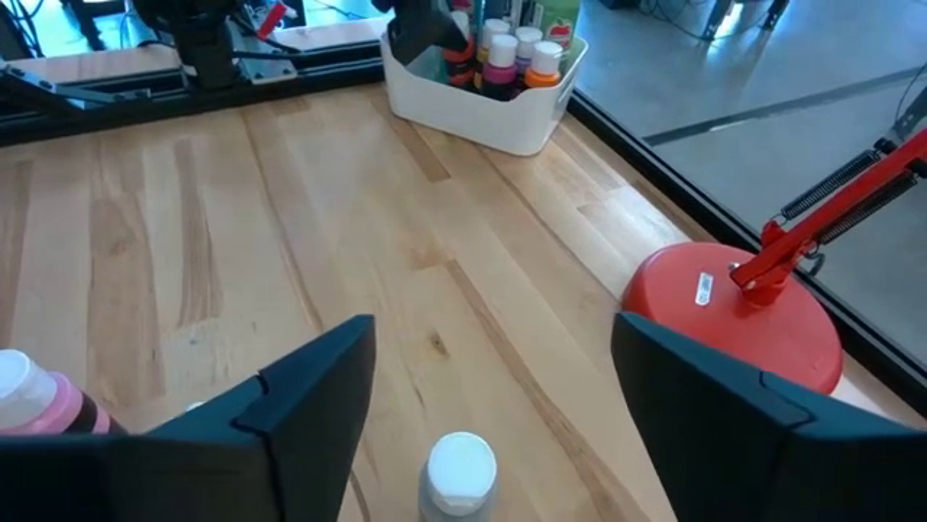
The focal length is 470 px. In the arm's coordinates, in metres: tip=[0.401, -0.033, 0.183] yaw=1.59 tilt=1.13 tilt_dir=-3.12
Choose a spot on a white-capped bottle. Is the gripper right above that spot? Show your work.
White-capped bottle: pixel (462, 471)
Spot straight below the gripper: (486, 482)
Gap right in the picture ≈ -0.009 m
Gap up in the picture ≈ 0.004 m
Picture right, in the arm's axes = (cos(yaw), sin(yaw)) = (cos(1.59), sin(1.59)) = (-0.019, 1.000)
Picture up, in the arm's axes = (-sin(yaw), cos(yaw)) = (-1.000, -0.019)
Move = gap right × picture right + gap up × picture up = -0.009 × (-0.019, 1.000) + 0.004 × (-1.000, -0.019) = (-0.004, -0.009) m
Goal = tip + move = (0.401, -0.033) + (-0.004, -0.009) = (0.397, -0.042) m
Length of the move = √((-0.004)² + (-0.009)²) = 0.010 m
Lined up (within 0.02 m)? 0.010 < 0.02, so yes
